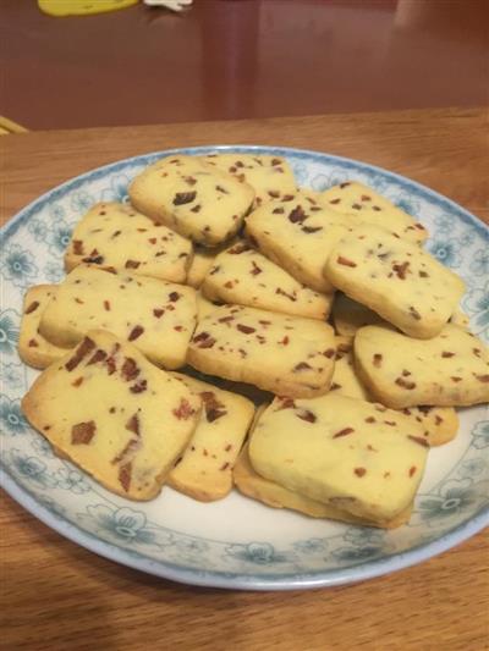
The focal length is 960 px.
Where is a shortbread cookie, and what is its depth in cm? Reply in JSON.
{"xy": [114, 414], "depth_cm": 31.9}
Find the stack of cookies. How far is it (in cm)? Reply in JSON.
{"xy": [262, 330], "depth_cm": 34.6}
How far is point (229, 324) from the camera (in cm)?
34.8
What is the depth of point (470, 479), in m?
0.322
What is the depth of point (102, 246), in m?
0.380
